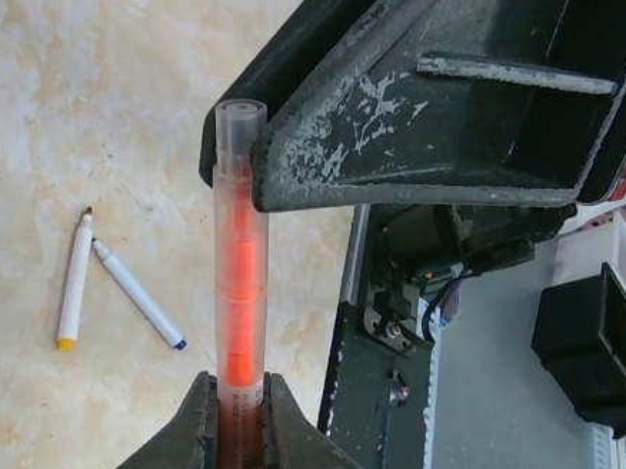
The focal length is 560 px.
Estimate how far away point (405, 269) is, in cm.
49.3
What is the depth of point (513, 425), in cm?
58.8
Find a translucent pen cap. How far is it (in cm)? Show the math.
Pixel: (240, 116)
Edges: (240, 100), (240, 176)
Size in the image = 176 - 100 = 76 px
Physical size ~ 1.2 cm
Depth = focal length * physical size / size in the image = 560 * 1.2 / 76 = 8.8 cm
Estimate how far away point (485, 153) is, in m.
0.118
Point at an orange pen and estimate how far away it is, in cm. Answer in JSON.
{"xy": [240, 229], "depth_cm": 9.5}
